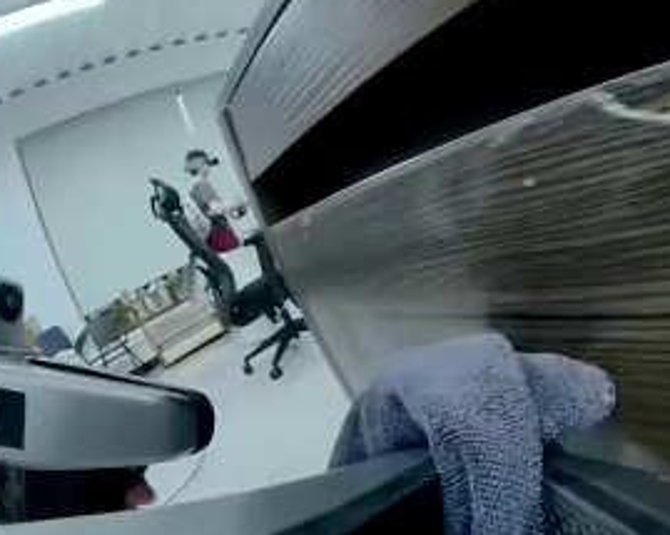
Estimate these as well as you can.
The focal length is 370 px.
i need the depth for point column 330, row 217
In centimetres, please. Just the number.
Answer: 18.5
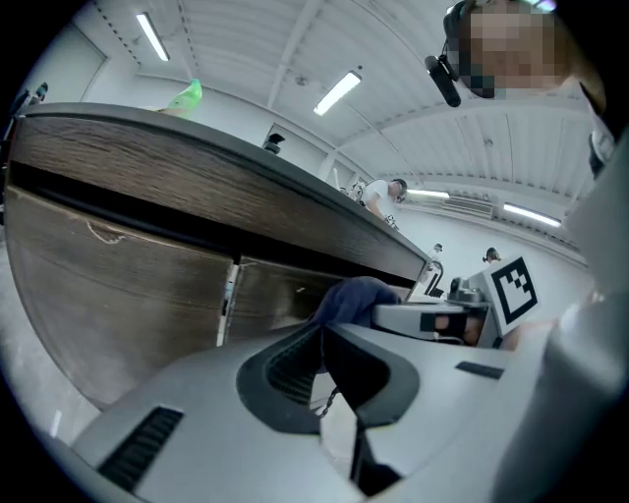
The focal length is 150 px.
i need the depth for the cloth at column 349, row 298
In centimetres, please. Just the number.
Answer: 14.7
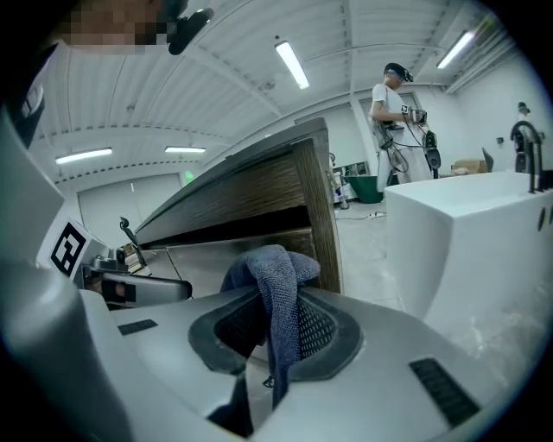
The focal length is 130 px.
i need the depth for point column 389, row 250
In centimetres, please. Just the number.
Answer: 79.9
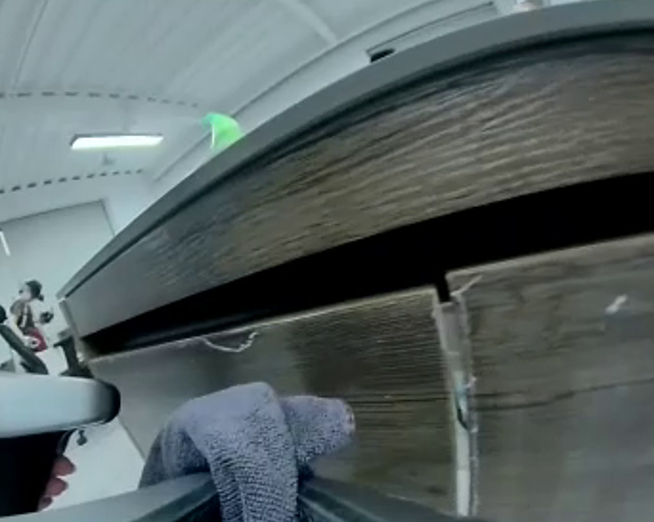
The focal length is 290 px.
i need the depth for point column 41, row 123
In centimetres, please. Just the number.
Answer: 206.5
